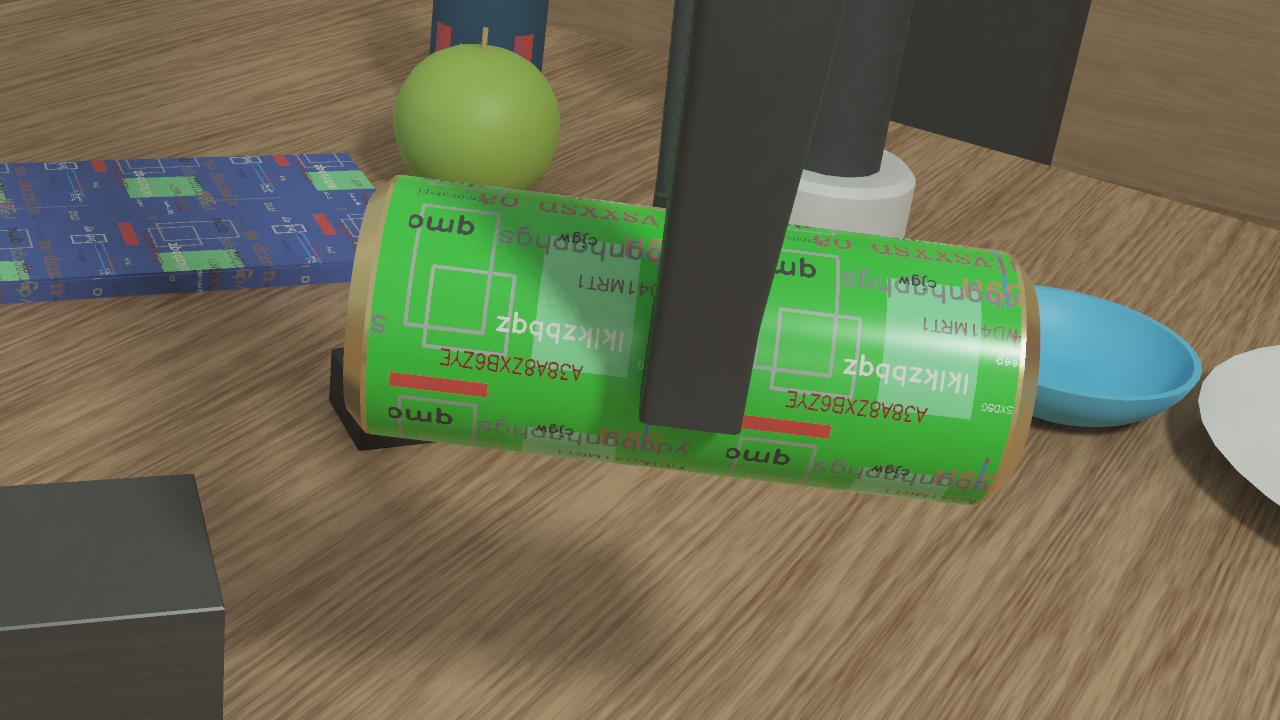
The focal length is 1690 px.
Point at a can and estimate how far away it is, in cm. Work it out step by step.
Pixel: (571, 326)
Edges: (349, 299), (1036, 386)
Size in the image = √((1036 - 349)² + (386 - 299)²) = 692 px
Physical size ≈ 13.3 cm
Depth = focal length · physical size / size in the image = 1690 · 13.3 / 692 = 32.5 cm
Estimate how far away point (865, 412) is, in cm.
32.5
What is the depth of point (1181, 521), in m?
0.605
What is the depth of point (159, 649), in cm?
38.7
